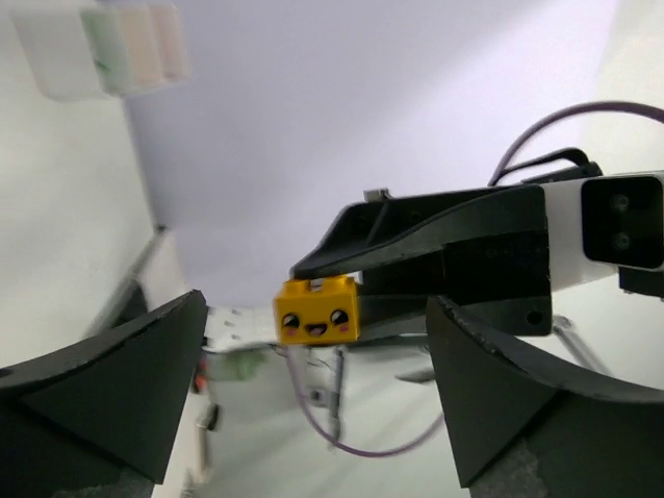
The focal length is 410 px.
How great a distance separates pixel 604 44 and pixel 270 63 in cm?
57.8

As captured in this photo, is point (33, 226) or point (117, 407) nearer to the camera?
point (117, 407)

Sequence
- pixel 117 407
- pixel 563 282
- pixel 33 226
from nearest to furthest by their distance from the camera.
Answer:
pixel 117 407
pixel 563 282
pixel 33 226

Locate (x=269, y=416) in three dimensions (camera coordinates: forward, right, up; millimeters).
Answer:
(1283, -200, -530)

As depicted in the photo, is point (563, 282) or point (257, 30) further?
point (257, 30)

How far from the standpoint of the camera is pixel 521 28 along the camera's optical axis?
2.245 ft

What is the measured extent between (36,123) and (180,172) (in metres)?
0.331

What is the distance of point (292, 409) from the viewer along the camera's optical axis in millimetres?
1274

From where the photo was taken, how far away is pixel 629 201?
185mm

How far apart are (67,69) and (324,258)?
1.520 feet

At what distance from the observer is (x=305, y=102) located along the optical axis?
73.3 centimetres

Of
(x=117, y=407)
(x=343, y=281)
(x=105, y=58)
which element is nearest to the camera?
(x=117, y=407)

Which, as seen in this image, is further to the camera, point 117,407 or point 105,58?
point 105,58

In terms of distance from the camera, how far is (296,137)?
2.507 ft

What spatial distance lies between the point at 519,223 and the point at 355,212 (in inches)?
3.31

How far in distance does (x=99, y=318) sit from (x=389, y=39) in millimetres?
633

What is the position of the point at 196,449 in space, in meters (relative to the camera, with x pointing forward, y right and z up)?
(0.999, -0.337, -0.497)

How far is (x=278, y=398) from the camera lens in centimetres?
124.4

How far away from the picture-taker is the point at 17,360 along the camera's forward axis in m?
0.411

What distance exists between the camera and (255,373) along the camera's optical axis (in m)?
1.182

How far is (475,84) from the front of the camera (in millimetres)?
729

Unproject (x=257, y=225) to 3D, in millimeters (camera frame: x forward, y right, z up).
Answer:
(855, -156, 49)
